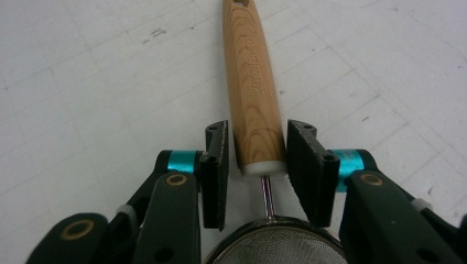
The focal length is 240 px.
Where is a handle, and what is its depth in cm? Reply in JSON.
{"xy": [258, 134], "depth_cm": 8.6}
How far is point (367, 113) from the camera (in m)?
0.123
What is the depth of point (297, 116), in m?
0.123
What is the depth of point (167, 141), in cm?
11.9
